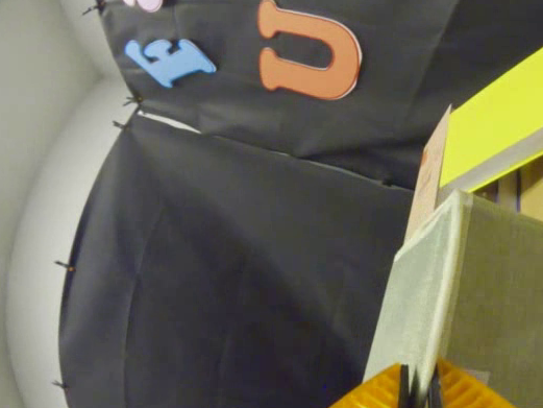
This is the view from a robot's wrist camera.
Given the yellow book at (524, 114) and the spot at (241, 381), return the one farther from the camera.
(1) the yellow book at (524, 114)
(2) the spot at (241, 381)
(2) the spot at (241, 381)
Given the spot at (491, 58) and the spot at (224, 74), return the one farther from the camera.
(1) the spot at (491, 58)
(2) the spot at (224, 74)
(2) the spot at (224, 74)
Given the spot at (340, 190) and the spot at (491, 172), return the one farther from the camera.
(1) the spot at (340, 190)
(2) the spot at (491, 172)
(1) the spot at (340, 190)
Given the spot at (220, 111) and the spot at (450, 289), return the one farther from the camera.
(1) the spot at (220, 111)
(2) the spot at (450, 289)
(1) the spot at (220, 111)
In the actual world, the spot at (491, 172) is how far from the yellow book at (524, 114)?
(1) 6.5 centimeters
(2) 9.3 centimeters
(2) 9.3 centimeters
